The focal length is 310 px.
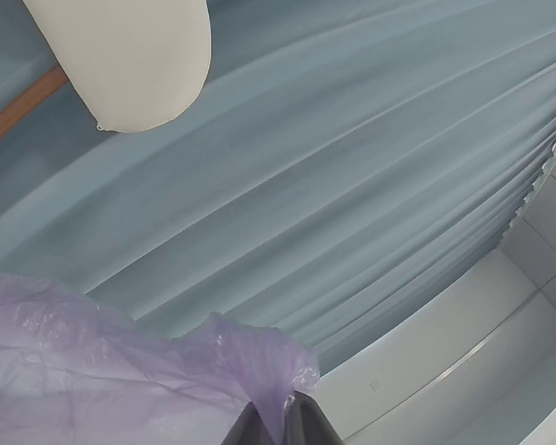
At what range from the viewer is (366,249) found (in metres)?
1.089

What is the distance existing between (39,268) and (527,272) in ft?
10.834

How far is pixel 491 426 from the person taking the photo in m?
1.783

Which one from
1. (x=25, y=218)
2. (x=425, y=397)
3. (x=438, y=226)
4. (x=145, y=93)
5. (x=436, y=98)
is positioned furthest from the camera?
(x=425, y=397)

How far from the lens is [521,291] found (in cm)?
233.0

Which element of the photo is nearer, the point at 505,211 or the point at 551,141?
the point at 551,141

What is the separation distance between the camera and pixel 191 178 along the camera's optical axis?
554 millimetres

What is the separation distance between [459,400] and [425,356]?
0.485 metres

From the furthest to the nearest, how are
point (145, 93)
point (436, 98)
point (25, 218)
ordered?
point (436, 98) → point (25, 218) → point (145, 93)

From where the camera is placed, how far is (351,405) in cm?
240.4

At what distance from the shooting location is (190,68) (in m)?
0.304

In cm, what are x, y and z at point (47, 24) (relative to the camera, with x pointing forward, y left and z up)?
(25.6, 25.1, 22.2)

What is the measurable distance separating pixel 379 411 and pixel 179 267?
2485 millimetres

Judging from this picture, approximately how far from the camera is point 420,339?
8.131 feet

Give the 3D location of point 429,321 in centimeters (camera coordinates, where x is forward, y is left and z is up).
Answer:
(251.9, -136.3, -87.1)

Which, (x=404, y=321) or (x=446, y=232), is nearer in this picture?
(x=446, y=232)

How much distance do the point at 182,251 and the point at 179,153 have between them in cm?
24.6

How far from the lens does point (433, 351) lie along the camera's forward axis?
2398 millimetres

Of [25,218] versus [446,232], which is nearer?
[25,218]

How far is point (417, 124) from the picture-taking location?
28.75 inches

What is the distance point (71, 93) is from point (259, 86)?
0.297 m

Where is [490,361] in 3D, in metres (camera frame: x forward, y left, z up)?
(2.185, -1.831, -1.172)

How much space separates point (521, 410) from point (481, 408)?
0.425 meters
